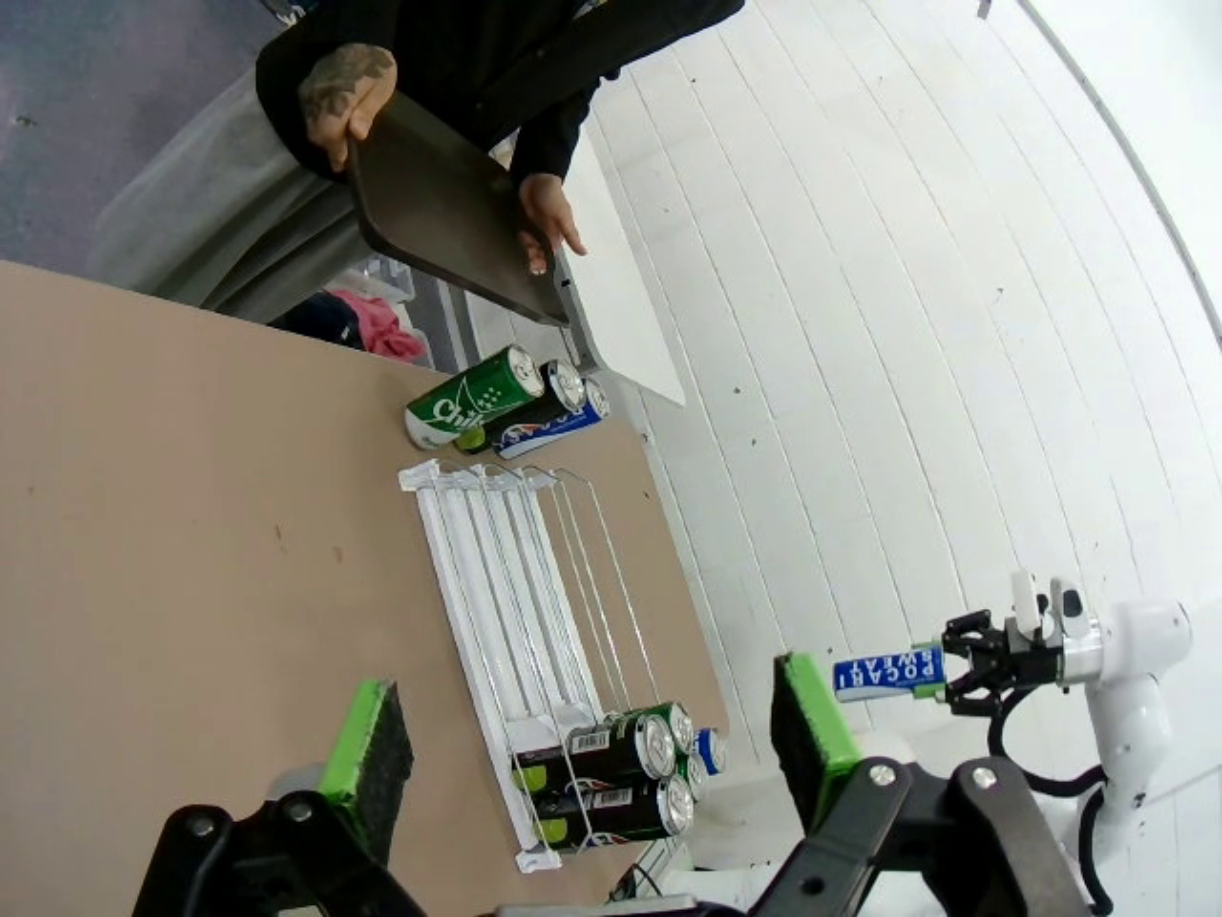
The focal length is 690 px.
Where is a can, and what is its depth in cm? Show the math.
Position in the image: (506, 381)
Opposite edges: (460, 375), (483, 421)
Apparent span = √((483 - 460)² + (421 - 375)²) = 51 px
True span ≈ 4.6 cm
Depth = focal length × true span / apparent span = 690 × 4.6 / 51 = 62.2 cm
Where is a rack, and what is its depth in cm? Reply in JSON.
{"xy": [520, 539], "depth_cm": 73.1}
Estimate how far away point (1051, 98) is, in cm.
182.1
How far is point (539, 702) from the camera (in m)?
0.66
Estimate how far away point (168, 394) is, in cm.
39.1
